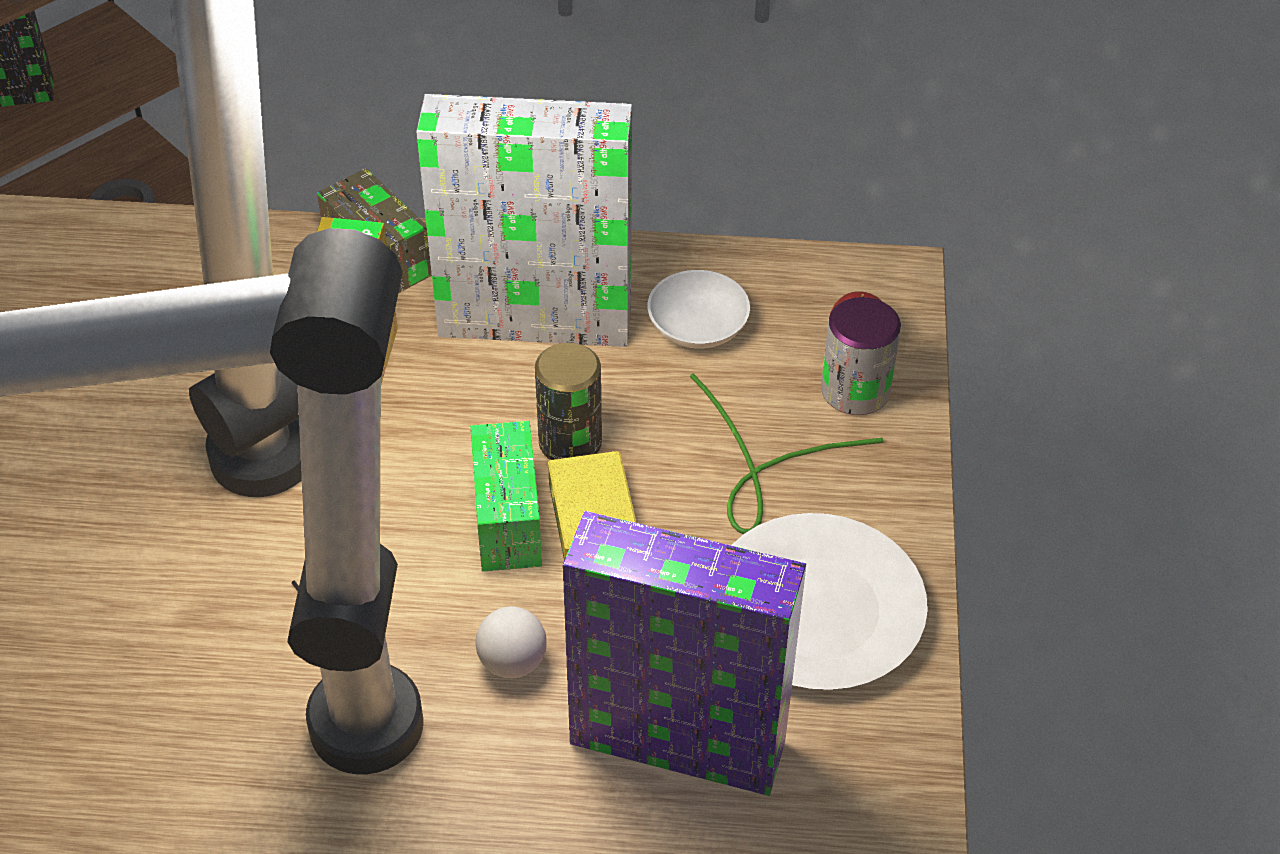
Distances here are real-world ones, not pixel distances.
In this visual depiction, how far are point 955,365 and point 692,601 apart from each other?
166.8cm

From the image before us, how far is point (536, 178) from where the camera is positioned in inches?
75.49

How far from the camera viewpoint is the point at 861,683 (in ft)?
5.878

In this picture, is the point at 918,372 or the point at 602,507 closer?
the point at 602,507

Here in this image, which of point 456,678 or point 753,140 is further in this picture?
point 753,140

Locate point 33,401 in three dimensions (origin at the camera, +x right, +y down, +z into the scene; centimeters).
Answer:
(-64.3, -2.7, 203.9)

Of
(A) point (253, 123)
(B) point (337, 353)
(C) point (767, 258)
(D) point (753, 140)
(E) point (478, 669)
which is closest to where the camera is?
(B) point (337, 353)

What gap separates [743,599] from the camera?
153.8 cm

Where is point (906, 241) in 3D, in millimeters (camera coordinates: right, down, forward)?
(459, -320, 3316)

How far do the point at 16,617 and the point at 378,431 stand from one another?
0.603 metres

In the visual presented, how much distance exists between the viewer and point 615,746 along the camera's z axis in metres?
1.748

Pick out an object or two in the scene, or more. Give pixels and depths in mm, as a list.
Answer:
- plate (846, 597): 1875 mm

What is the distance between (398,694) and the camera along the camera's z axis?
1.762 metres

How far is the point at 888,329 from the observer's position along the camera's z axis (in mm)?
1964

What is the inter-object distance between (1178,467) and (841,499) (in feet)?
3.966

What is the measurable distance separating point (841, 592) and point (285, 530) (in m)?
0.558

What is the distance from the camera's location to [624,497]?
6.280ft

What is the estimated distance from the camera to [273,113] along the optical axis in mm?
3526
